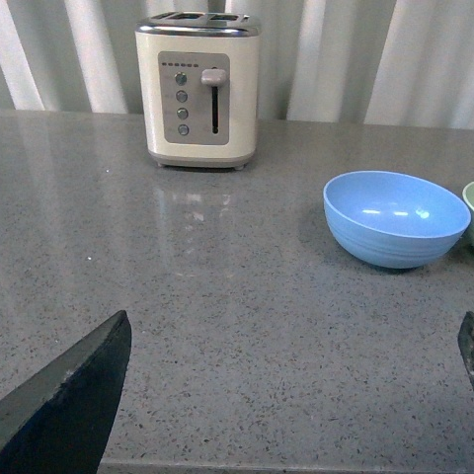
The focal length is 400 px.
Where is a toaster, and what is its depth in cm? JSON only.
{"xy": [198, 58], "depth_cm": 46.4}
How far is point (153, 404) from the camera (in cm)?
24.4
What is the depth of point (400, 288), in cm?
35.0
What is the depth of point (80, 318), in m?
0.306
